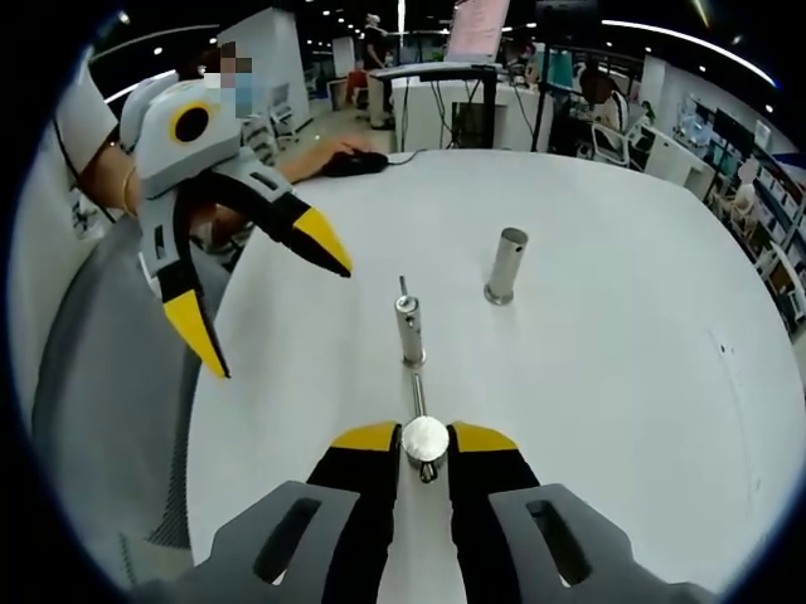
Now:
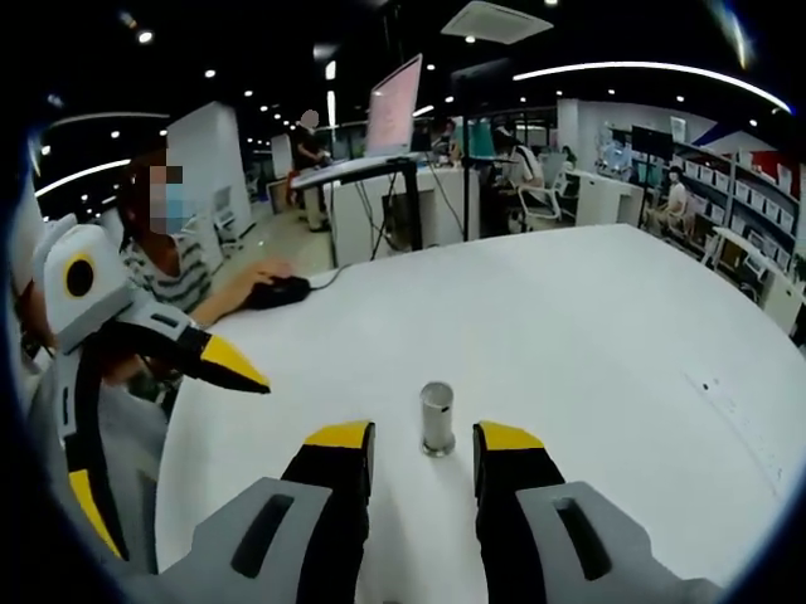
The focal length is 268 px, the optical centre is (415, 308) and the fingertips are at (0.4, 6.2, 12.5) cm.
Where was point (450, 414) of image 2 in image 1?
[520, 256]
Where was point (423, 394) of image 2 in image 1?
[503, 234]
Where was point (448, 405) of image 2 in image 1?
[522, 246]
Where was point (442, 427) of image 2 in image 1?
[509, 272]
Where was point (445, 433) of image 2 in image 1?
[509, 281]
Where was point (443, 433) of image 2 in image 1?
[508, 281]
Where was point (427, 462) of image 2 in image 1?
[488, 308]
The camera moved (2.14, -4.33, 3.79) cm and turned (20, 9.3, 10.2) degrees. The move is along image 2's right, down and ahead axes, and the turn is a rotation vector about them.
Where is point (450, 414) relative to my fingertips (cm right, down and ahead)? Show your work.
Match in image 1: (520, 256)
Lens distortion: too large to triangulate
Depth by eye ≈ 14.9 cm
Right of the camera ≈ 2.1 cm
Down from the camera ≈ 6.3 cm
From the fingertips = (right, down, depth) − fingertips = (2.1, 6.3, 14.9) − (0.4, 6.2, 12.5) = (1.7, 0.1, 2.4) cm
Between the fingers? no
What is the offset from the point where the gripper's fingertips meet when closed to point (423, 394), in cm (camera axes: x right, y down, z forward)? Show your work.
Match in image 1: (503, 234)
Lens distortion: too large to triangulate
Depth by eye ≈ 15.0 cm
Right of the camera ≈ 0.5 cm
Down from the camera ≈ 5.0 cm
From the fingertips = (right, down, depth) − fingertips = (0.5, 5.0, 15.0) − (0.4, 6.2, 12.5) = (0.1, -1.2, 2.5) cm
Between the fingers? no
